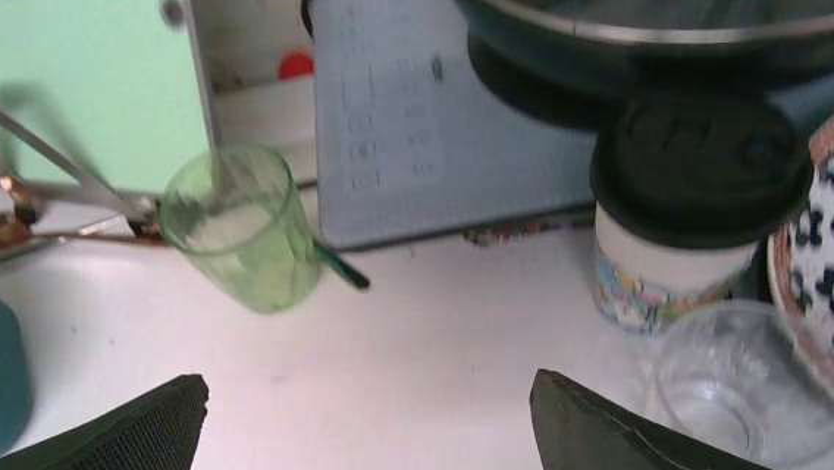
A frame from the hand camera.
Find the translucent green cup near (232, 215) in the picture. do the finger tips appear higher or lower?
The finger tips are lower in the picture.
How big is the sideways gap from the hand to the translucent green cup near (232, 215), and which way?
My estimate is 82 millimeters to the left.
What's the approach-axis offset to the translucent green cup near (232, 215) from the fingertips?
Roughly 208 millimeters ahead of the tips.
